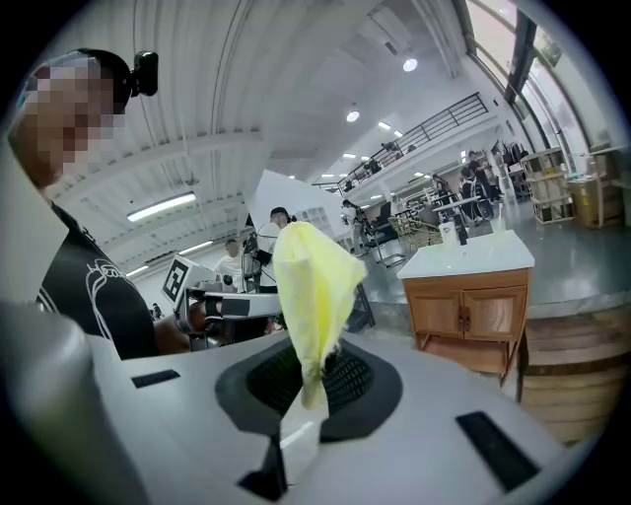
Does the gap between the lens and the spot at pixel (224, 141) exceed 100 centimetres? yes
Estimate depth: the spot at pixel (402, 256). Round it. Spell it out. two hundred thirty-seven centimetres
Let me know the depth of the spot at pixel (366, 187). Round it. Spell it out. six hundred twenty-nine centimetres
is the spot at pixel (376, 281) closer than 500 centimetres to the camera yes
checking depth order, the spot at pixel (425, 180) or the spot at pixel (180, 217) nearer the camera? the spot at pixel (180, 217)
does the spot at pixel (380, 356) sit further than 20 centimetres away from the lens no
